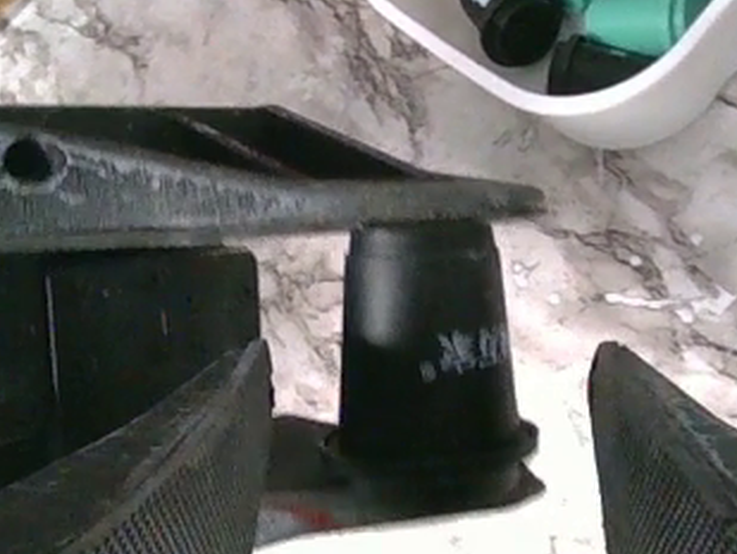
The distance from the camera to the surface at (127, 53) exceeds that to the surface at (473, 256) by 0.39 meters.
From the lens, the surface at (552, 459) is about 0.34 meters away.
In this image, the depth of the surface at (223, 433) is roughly 0.12 meters.
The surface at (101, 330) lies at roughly 0.19 meters from the camera.
